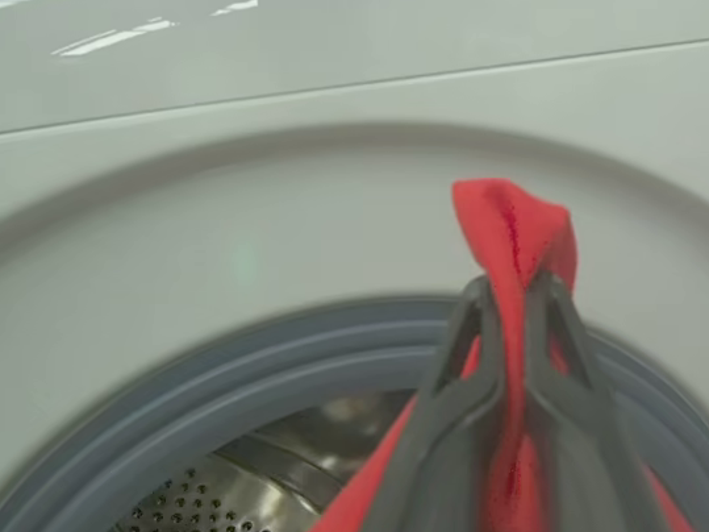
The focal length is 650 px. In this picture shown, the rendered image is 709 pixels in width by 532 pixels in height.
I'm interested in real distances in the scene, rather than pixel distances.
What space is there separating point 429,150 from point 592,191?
0.06 meters

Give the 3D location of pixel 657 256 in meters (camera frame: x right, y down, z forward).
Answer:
(0.117, -0.004, 0.237)

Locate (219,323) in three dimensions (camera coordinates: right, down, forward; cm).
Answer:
(-4.4, 1.9, 23.6)

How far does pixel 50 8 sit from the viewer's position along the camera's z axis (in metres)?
0.21

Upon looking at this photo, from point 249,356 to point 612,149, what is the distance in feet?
0.47

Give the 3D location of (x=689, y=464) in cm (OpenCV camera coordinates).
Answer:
(14.0, 8.6, 25.3)

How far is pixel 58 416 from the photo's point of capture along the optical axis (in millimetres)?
239

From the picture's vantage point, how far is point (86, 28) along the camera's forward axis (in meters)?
0.21

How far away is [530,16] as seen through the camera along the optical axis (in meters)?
0.21

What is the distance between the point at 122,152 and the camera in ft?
0.69

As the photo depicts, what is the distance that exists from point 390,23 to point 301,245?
0.259 feet

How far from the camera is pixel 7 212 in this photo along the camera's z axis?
0.700ft

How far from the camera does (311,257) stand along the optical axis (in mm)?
233

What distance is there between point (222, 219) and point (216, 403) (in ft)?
0.20

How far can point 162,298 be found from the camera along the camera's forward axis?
0.23 meters

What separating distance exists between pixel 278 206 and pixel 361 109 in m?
0.04

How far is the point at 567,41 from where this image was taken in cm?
21.1

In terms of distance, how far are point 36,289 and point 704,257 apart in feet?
0.77
